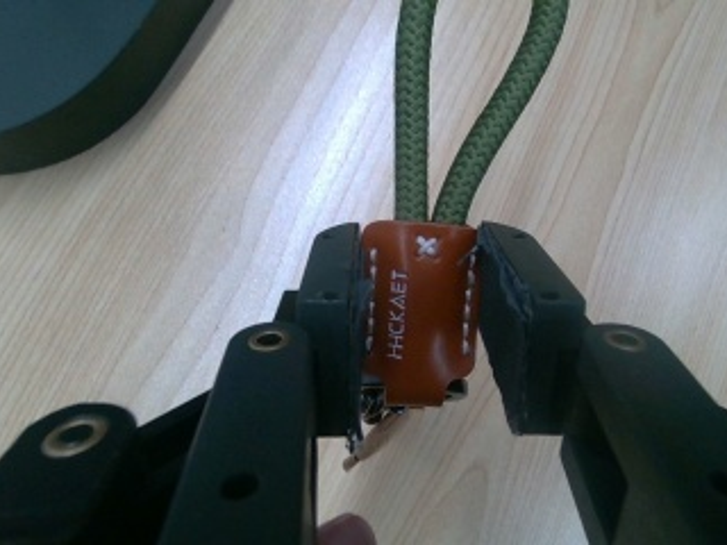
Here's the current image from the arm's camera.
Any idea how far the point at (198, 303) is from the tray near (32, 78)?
~12.2 cm.
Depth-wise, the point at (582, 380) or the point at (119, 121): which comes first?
The point at (582, 380).
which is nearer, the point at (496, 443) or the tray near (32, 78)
The point at (496, 443).
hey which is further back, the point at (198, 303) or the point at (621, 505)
The point at (198, 303).
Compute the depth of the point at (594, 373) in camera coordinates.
~7.0 cm.
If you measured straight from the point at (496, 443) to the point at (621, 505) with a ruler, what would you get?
~13.0 cm.
